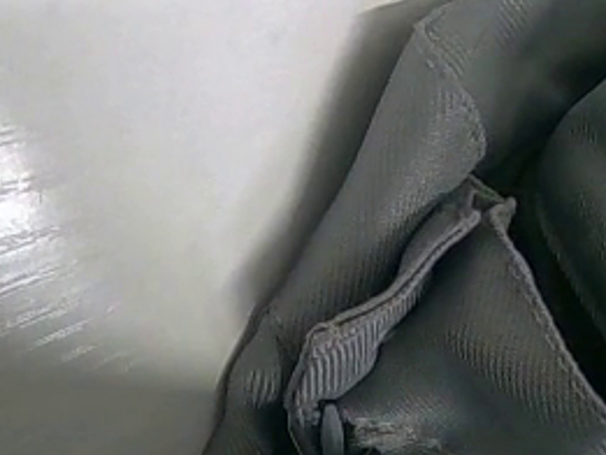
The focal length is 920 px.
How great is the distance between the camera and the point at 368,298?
137 millimetres

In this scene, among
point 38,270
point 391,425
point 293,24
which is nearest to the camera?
point 38,270

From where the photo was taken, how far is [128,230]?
0.335 feet

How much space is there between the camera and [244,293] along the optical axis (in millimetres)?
126

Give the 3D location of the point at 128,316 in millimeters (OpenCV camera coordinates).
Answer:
(-20, 11, 107)

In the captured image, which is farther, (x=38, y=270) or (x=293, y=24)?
(x=293, y=24)

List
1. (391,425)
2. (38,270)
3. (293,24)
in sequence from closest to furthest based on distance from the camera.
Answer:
1. (38,270)
2. (293,24)
3. (391,425)

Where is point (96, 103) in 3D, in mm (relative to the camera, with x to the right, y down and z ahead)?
(-20, -12, 92)

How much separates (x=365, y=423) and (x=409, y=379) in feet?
0.033

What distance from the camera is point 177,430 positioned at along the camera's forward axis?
0.406 ft

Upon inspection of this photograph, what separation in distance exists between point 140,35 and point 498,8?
3.08 inches

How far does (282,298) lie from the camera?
13.2cm

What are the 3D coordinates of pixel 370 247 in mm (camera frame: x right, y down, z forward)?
(10, 3, 135)

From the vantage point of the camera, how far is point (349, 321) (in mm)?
132

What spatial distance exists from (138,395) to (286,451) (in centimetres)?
3.0

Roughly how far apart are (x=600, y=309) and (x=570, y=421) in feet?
0.109

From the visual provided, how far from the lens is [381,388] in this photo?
14.3cm

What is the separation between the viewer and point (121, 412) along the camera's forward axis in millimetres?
112

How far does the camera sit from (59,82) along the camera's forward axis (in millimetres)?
87

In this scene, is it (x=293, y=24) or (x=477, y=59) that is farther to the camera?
(x=477, y=59)

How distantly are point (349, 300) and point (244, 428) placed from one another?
2.4cm

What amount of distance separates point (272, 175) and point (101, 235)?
0.098 ft

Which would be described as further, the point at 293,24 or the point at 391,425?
the point at 391,425
